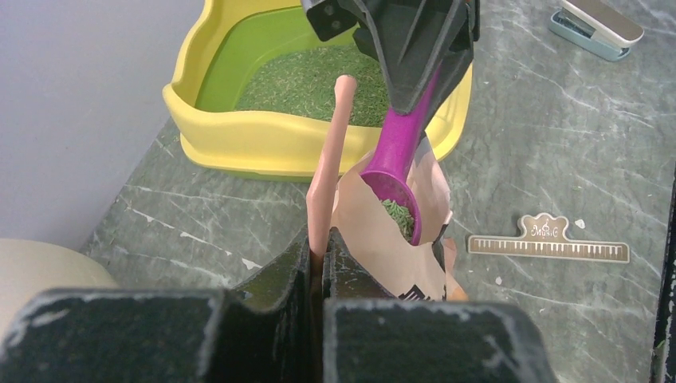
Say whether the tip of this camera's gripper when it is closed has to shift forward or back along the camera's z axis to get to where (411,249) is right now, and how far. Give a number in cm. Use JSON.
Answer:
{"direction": "forward", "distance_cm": 3.9}

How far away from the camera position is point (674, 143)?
14.69 inches

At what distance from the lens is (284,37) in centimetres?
55.6

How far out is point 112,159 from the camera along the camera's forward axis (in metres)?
0.543

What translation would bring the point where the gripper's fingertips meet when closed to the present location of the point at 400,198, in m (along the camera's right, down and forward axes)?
(0.045, -0.015, 0.064)

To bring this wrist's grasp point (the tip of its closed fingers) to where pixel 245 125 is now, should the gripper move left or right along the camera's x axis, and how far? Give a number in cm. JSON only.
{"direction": "left", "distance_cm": 8.9}

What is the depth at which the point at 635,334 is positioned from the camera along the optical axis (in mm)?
314

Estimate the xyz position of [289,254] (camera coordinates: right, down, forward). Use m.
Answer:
(-0.015, 0.020, 0.111)

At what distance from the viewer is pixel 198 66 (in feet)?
1.518

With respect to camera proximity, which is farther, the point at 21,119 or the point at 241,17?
the point at 241,17

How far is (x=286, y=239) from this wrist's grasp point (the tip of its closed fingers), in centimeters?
30.7

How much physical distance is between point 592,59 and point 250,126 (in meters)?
0.442

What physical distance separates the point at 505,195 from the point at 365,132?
0.605ft

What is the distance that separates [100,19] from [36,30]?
0.080 metres

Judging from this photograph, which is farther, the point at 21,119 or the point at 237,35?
the point at 237,35

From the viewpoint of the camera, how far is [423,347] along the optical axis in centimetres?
3.2

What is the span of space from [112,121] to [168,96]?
0.227 m

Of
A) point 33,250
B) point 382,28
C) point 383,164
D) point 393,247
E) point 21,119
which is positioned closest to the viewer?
point 393,247

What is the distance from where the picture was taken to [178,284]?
461 millimetres

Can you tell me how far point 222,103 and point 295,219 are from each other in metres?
0.222

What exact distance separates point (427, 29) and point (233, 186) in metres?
0.367

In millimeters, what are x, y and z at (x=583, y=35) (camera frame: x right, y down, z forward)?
(319, -204, 440)

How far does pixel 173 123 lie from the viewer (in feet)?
1.965

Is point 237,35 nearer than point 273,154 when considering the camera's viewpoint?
No

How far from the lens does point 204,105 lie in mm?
492

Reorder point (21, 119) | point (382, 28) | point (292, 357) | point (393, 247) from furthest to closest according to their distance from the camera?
point (21, 119), point (382, 28), point (393, 247), point (292, 357)

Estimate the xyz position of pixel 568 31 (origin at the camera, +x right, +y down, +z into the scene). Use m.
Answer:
(0.308, -0.215, 0.452)
